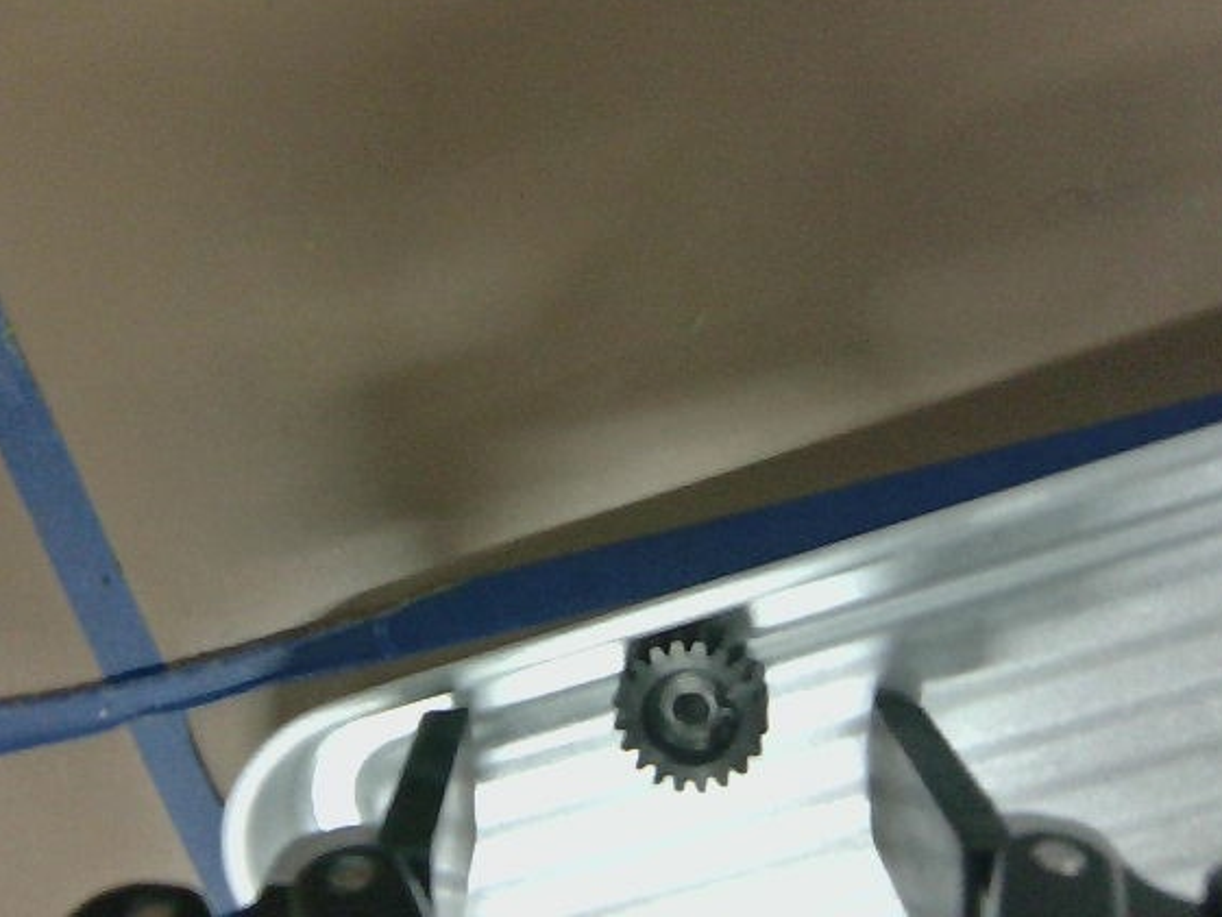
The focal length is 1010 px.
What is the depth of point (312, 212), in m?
0.140
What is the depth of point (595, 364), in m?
0.145
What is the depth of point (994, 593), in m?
0.148
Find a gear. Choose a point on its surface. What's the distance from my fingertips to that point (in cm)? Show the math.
Where the fingertips would meet: pixel (669, 759), depth: about 16.0 cm
Gear: pixel (689, 700), depth: about 14.5 cm
Forward = object depth - fingertip depth = 14.5 - 16.0 = -1.5 cm
Right of the fingertips: about 0.2 cm
Down from the fingertips: about -1.4 cm
Distance = sqrt(forward^2 + right^2 + down^2) = sqrt((-1.5)^2 + 0.2^2 + (-1.4)^2) = 2.1 cm
